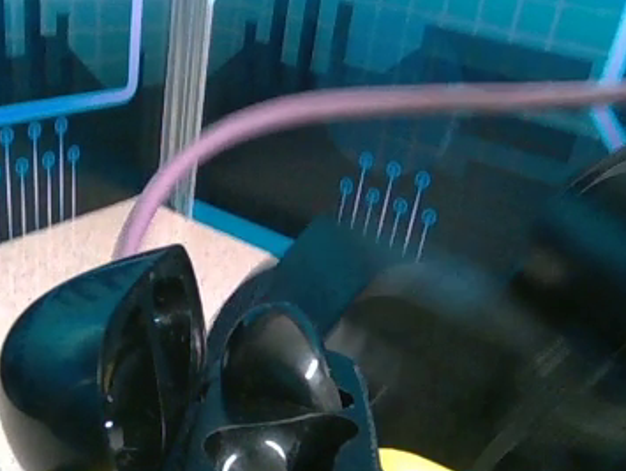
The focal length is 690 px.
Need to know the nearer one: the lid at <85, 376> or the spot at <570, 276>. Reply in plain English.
Comparing how far the lid at <85, 376> and the spot at <570, 276> are from the camera, the nearer is the lid at <85, 376>.
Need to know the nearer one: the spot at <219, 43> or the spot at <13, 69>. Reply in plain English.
Comparing how far the spot at <219, 43> and the spot at <13, 69> are from the camera, the nearer is the spot at <13, 69>.
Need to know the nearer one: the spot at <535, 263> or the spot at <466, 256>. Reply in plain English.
Comparing how far the spot at <535, 263> and the spot at <466, 256> are from the camera, the nearer is the spot at <535, 263>.
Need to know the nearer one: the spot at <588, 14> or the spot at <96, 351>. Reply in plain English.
Comparing how far the spot at <588, 14> and the spot at <96, 351> are from the camera, the nearer is the spot at <96, 351>.
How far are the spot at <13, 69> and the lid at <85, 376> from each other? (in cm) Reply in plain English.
From the spot at <13, 69> to the lid at <85, 376> it is 73.0 cm.
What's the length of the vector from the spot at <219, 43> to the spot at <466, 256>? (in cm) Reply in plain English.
Taking depth into account, the spot at <219, 43> and the spot at <466, 256> are 41.2 cm apart.
